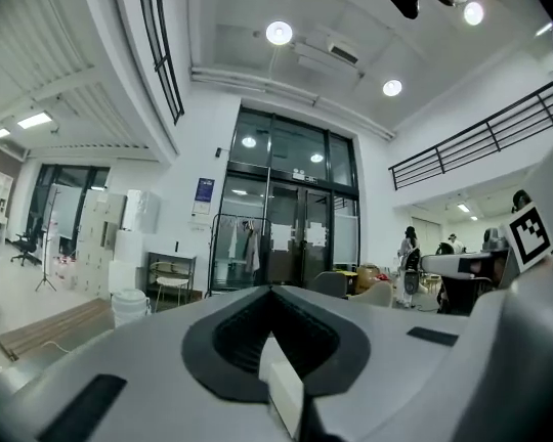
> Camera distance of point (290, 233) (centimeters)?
325.4
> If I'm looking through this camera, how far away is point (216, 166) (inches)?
106.1
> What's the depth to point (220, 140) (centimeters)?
278.6
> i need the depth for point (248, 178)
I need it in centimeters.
312.0
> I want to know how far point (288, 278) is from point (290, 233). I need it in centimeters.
94.1
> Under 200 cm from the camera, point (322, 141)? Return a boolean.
False
